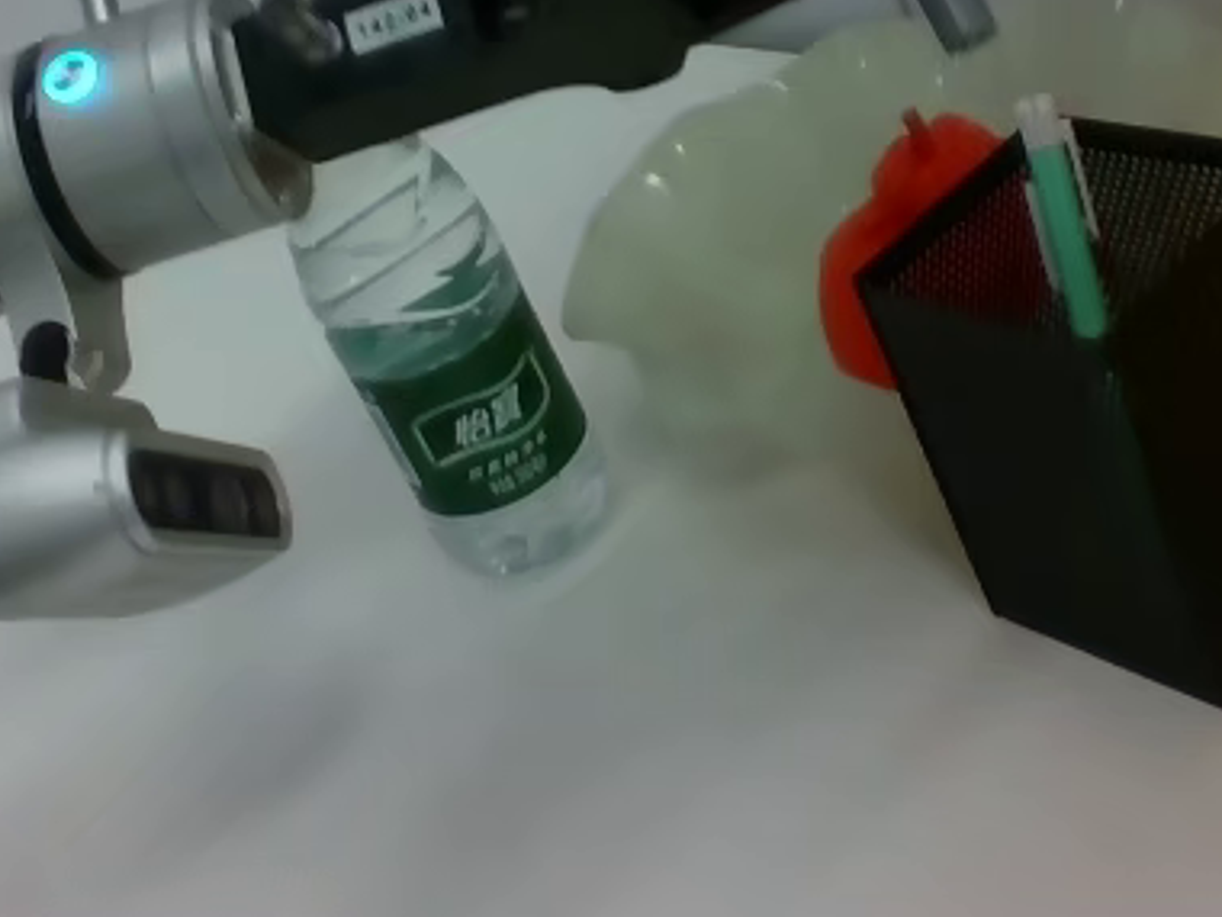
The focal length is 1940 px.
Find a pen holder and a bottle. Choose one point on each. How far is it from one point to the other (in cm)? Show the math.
Pen holder: at (1120, 471), depth ≈ 41.7 cm
Bottle: at (413, 291), depth ≈ 55.4 cm
Difference in the image plane ≈ 15.8 cm
Depth difference = 55.4 - 41.7 = 13.7 cm
Total distance = √(difference in the image plane² + depth difference²) = √(15.8² + 13.7²) = 20.9 cm
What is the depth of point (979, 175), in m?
0.469
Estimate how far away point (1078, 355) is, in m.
0.403
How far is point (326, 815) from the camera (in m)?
0.543
